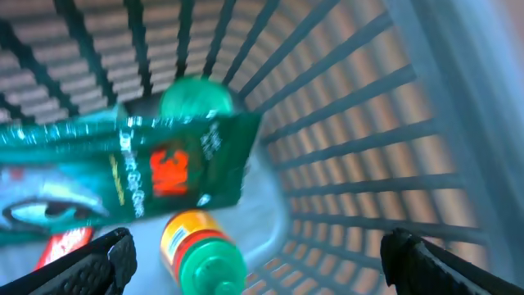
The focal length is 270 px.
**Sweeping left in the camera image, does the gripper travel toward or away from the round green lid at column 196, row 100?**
Toward.

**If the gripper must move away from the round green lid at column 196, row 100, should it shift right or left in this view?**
Right.

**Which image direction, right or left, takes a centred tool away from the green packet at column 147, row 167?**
Right.

